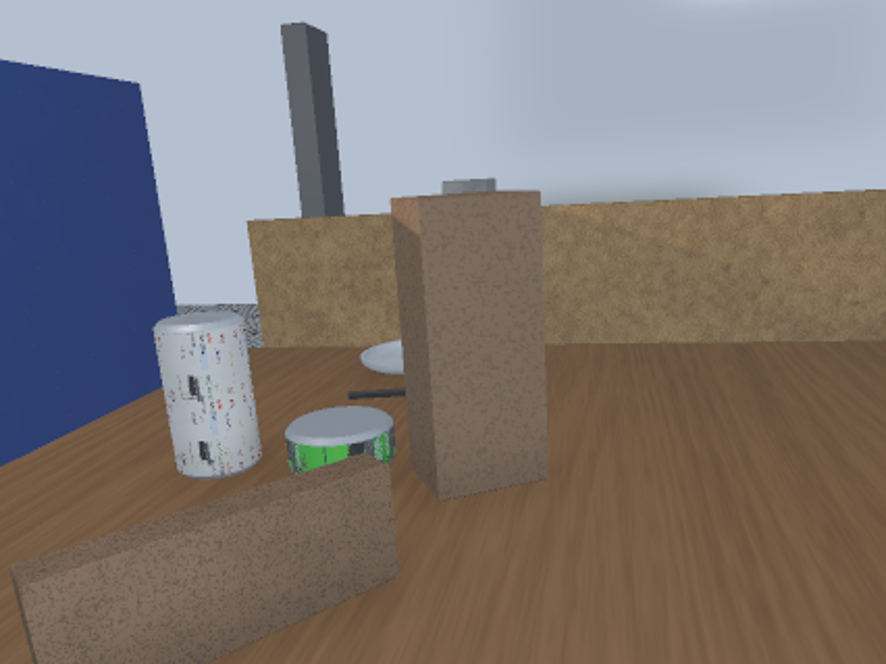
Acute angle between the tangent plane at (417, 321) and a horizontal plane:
90 degrees
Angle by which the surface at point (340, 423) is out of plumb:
90 degrees
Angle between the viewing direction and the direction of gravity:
78 degrees
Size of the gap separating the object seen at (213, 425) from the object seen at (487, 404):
12.7 cm
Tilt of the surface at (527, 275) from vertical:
0 degrees
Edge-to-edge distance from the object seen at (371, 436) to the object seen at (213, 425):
2.7 cm
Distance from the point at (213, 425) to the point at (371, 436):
12.1 cm
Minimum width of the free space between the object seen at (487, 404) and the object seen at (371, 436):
1.7 cm
